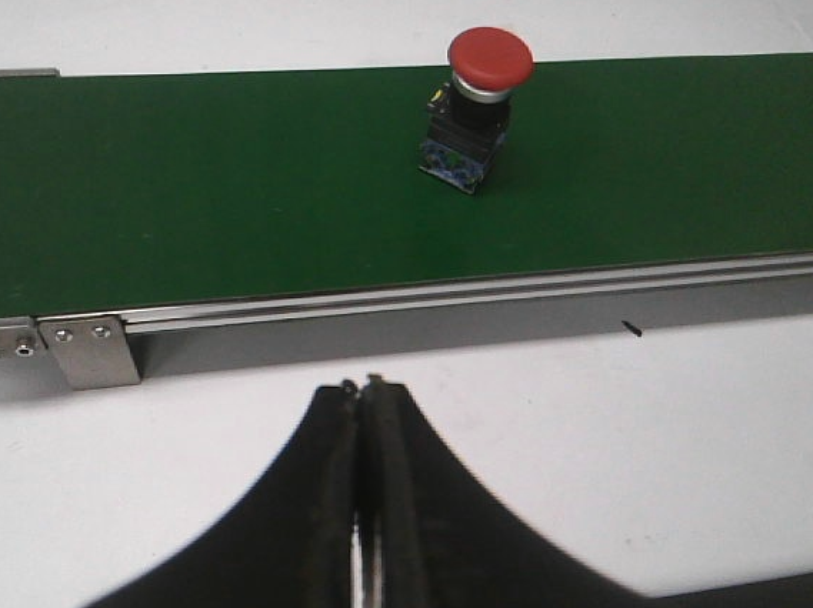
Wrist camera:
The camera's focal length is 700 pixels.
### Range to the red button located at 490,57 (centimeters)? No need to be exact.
31 centimeters

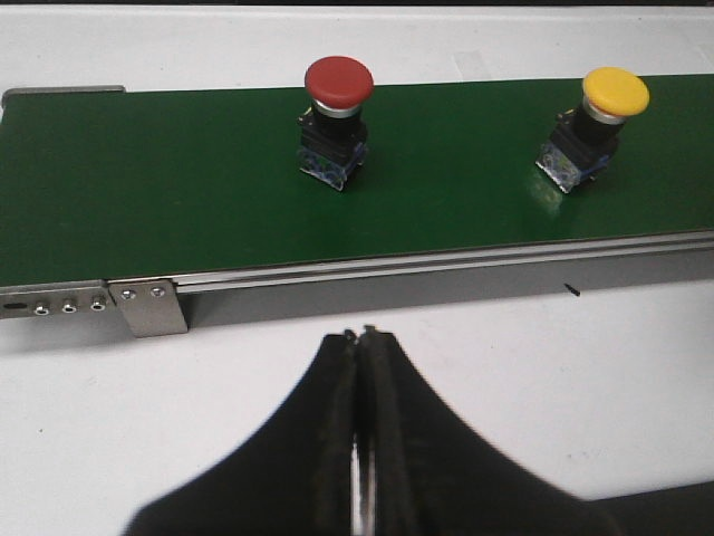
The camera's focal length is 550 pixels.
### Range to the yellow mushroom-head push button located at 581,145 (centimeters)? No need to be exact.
34 centimeters

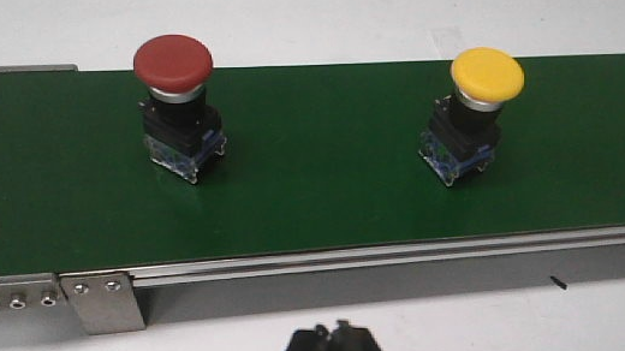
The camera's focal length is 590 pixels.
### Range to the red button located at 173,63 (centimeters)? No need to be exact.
28 centimeters

